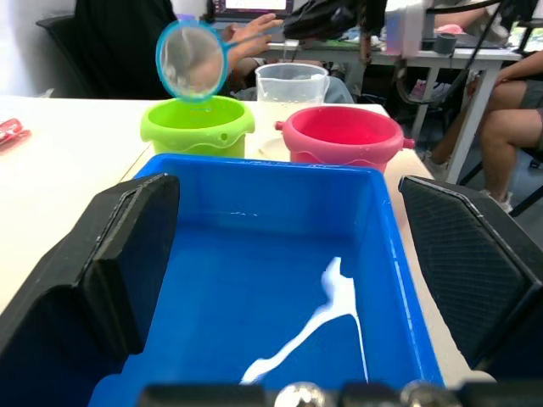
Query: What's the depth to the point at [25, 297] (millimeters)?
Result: The camera is 52 mm from the point at [25, 297].
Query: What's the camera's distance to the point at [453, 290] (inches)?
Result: 2.8 in.
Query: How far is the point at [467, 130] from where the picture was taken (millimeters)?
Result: Estimated at 1266 mm.
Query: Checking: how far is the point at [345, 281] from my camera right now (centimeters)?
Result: That's 25.2 cm.
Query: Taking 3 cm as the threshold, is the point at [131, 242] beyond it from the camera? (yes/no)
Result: yes
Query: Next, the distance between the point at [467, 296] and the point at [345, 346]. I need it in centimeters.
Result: It's about 15.7 cm.
